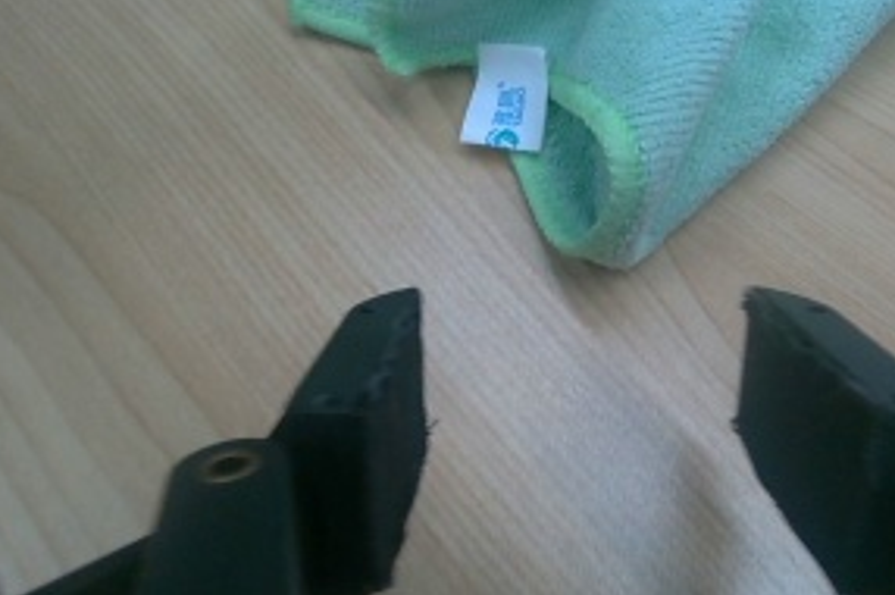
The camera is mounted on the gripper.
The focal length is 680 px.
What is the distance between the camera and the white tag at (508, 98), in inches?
6.7 inches.
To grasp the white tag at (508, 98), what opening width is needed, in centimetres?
1.9 centimetres.
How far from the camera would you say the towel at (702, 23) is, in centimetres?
12.9 centimetres.
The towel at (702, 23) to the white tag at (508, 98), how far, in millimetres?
57 millimetres.
